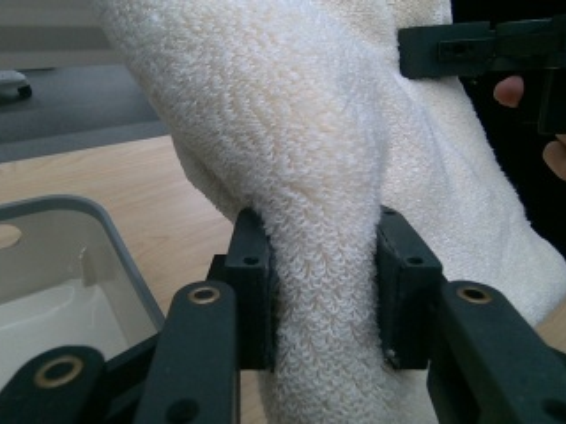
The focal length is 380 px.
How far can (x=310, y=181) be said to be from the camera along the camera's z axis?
0.279 feet

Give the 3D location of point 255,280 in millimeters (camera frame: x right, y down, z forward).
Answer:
(-5, 13, 74)

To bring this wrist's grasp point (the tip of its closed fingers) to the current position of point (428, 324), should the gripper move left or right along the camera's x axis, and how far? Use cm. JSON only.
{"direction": "right", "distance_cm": 2.0}

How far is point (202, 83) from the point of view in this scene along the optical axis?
0.276 feet

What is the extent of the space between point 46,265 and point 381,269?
303 millimetres

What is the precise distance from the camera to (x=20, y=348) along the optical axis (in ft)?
0.892

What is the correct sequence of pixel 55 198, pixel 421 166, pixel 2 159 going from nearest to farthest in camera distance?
pixel 421 166 < pixel 55 198 < pixel 2 159

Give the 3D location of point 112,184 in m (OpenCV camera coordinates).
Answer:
(-0.195, -0.031, 0.434)

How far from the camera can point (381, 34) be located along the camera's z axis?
0.178 m

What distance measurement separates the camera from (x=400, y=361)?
3.16 inches

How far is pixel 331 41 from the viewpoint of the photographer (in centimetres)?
11.3

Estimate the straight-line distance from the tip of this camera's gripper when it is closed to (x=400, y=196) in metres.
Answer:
0.036

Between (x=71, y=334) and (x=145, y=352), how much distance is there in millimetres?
269

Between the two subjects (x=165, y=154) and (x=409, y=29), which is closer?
(x=409, y=29)

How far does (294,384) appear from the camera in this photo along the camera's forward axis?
79 mm

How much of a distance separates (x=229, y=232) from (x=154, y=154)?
168mm

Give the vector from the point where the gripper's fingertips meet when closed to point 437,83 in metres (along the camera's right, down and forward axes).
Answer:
(0.068, -0.070, 0.078)

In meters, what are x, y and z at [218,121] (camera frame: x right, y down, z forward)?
(-0.014, -0.020, 0.085)

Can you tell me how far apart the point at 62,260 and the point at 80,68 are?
2005 mm

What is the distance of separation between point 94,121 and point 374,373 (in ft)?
5.776

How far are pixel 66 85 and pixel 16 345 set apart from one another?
1840 millimetres

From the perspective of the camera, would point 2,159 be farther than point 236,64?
Yes

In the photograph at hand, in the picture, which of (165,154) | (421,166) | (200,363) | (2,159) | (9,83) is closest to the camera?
(200,363)

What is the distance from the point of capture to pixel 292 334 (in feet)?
0.267

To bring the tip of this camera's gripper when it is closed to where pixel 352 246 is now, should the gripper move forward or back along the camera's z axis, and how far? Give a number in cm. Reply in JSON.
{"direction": "back", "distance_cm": 2.7}

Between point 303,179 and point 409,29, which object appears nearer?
point 303,179

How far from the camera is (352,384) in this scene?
0.258 ft
